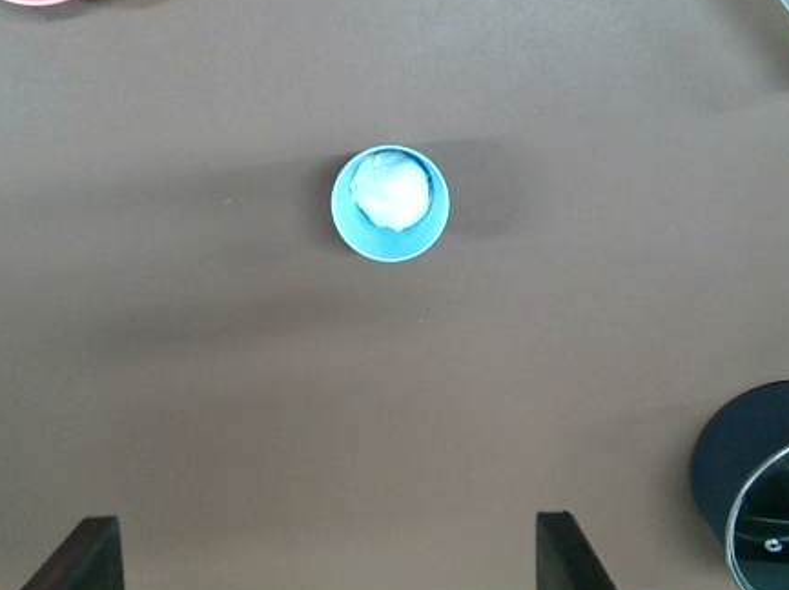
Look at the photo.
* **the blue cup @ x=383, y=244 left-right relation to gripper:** right
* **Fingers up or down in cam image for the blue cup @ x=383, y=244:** up
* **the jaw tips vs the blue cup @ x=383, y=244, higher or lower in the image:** lower
